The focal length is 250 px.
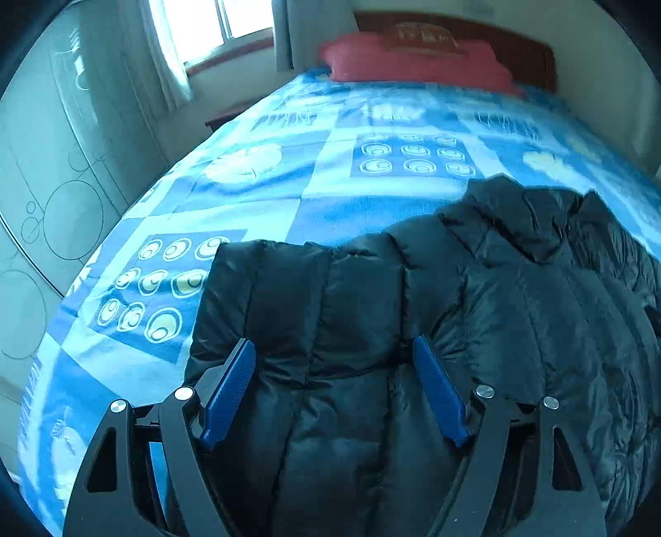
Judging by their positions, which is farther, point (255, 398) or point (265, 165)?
point (265, 165)

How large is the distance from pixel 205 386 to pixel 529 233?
0.213 meters

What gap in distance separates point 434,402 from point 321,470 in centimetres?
5.4

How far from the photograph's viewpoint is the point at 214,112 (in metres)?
1.338

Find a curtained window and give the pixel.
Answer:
[198, 29]

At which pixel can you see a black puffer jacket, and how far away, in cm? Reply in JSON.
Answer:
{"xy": [474, 298], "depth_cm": 12.4}

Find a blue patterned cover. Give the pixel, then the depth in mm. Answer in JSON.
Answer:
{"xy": [288, 174], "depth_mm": 282}

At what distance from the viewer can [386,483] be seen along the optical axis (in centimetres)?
7.6

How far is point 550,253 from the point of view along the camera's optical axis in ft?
0.432

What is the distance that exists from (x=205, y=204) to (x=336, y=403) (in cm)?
27.0

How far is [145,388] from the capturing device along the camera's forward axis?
0.411 ft

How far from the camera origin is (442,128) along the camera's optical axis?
0.348 m

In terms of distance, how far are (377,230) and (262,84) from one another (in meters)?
1.560

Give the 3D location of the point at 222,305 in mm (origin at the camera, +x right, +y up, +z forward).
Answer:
(-57, -15, 120)

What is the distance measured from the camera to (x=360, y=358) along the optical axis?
0.112 meters

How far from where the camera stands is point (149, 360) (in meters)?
0.139

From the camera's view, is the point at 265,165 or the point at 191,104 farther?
the point at 191,104

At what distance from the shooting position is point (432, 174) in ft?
0.813

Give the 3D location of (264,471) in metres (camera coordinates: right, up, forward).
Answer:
(-0.030, -0.084, 0.082)

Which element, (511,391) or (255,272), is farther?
(255,272)
